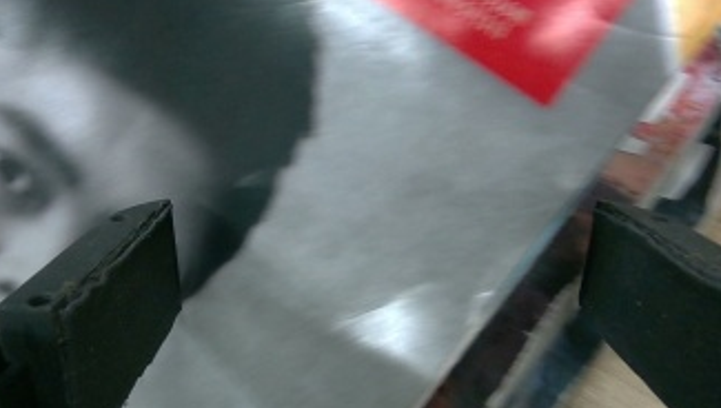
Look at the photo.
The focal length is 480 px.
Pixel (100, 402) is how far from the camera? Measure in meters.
0.066m
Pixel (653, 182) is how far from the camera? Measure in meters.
0.117m
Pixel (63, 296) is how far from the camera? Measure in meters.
0.059m
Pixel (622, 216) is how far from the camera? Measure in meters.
0.083m
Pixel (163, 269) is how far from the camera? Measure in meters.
0.085m
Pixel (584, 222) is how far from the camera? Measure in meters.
0.116m
